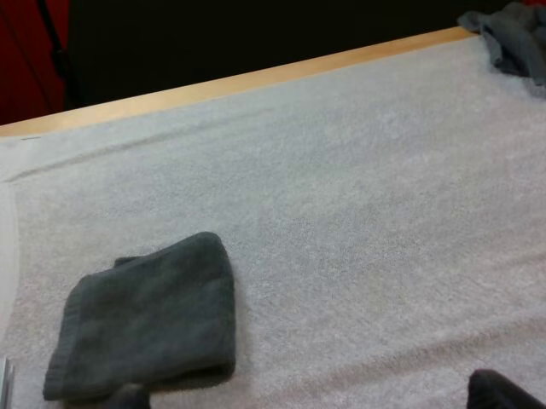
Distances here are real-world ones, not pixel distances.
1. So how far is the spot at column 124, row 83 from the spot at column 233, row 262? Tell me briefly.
I get 82.4cm.
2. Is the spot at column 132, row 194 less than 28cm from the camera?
no
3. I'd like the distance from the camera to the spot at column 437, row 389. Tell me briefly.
40.4cm.
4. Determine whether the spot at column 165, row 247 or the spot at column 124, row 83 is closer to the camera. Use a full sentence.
The spot at column 165, row 247 is closer to the camera.
